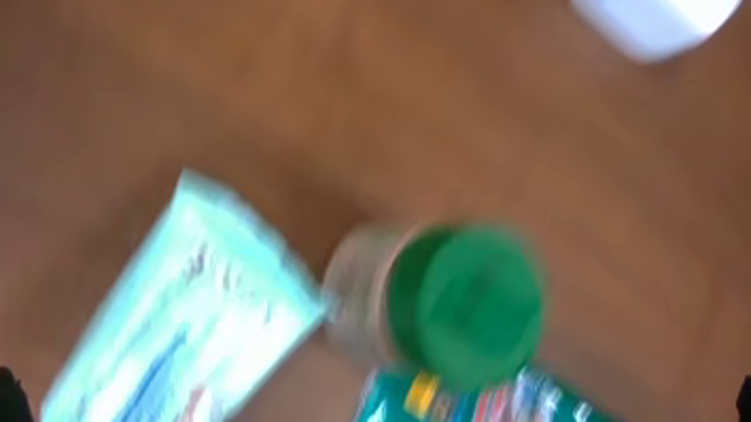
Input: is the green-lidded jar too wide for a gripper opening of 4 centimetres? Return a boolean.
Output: true
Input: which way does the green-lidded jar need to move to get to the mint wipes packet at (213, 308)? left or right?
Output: left
